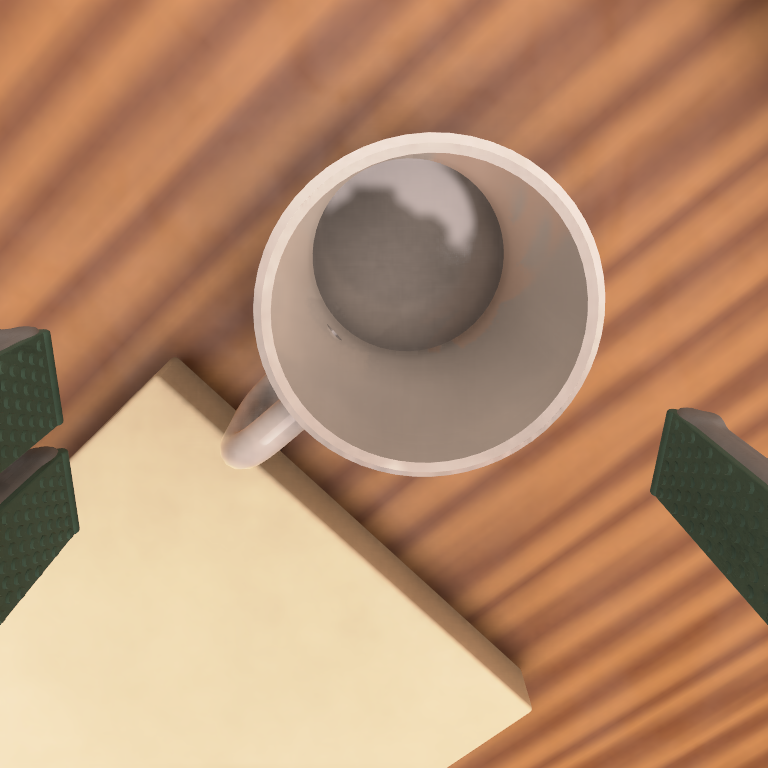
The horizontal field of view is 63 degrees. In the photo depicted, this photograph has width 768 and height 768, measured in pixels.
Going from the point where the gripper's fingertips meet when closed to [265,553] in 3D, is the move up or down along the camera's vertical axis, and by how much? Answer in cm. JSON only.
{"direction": "down", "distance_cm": 5.1}

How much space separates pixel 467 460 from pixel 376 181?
0.112 metres

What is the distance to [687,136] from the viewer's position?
0.732 ft

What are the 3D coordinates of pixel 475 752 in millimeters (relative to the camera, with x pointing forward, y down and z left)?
(325, 191, -47)

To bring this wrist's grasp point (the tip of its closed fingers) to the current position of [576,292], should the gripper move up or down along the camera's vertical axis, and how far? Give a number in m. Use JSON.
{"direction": "up", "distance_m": 0.039}

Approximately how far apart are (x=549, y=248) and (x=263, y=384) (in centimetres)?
10.6

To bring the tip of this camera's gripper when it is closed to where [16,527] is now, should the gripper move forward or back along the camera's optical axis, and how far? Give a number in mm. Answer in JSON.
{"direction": "back", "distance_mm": 25}

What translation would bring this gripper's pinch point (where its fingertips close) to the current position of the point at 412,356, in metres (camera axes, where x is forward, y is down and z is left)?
(0.061, -0.027, -0.016)

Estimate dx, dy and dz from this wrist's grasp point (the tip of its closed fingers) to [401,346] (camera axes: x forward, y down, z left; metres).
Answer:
(0.067, -0.031, -0.012)

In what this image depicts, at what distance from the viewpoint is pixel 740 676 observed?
0.310m

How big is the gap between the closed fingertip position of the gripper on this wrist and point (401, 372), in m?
0.051

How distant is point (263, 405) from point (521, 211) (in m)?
0.102

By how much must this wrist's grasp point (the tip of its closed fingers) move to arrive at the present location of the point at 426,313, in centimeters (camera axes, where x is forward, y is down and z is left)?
(6.2, -4.3, -2.1)

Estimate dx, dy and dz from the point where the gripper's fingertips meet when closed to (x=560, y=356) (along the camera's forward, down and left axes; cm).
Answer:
(-1.4, -2.3, -5.0)

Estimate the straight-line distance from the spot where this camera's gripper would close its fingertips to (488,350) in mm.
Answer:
60

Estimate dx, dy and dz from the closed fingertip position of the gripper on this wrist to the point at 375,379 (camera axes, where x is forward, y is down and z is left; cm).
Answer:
(3.3, -1.8, -0.2)

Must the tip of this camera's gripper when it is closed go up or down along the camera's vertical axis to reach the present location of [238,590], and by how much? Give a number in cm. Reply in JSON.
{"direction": "down", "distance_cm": 6.8}

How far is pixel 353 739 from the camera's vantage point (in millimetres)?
286

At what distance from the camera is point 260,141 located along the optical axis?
0.221 metres

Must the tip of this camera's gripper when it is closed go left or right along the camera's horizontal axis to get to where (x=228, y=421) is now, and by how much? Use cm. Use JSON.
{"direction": "left", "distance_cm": 5.5}
